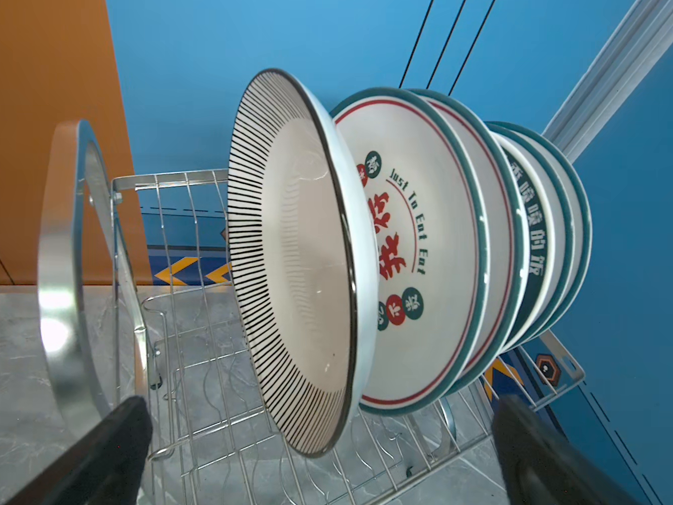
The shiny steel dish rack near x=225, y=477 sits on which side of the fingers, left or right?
Easy: left.
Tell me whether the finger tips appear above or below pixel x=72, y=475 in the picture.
The finger tips appear above pixel x=72, y=475 in the picture.
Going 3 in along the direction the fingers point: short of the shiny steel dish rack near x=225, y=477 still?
yes
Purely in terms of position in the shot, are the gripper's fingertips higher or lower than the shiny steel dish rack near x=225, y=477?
In the shot, the gripper's fingertips appear higher than the shiny steel dish rack near x=225, y=477.
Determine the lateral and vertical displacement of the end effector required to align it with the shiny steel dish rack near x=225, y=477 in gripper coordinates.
Go 5.1 in left and 14.5 in down.
